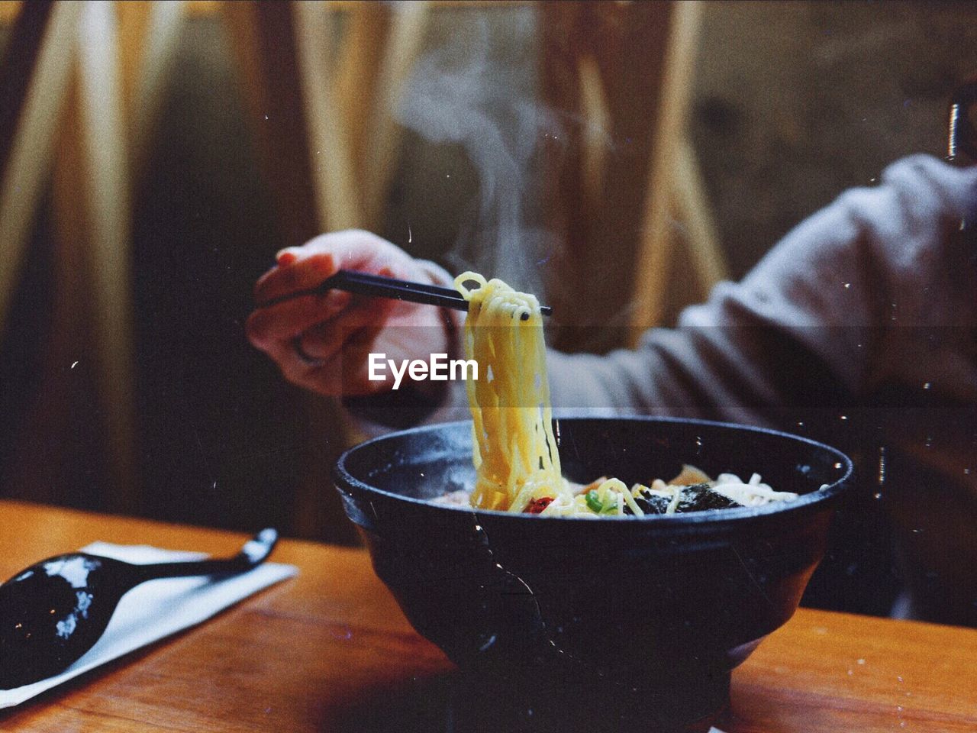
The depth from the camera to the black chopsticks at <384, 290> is 49.6 cm.
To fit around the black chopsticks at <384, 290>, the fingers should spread 0.9 cm.
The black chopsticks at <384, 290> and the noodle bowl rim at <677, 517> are 18.9 cm apart.
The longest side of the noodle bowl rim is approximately 19.8 cm.
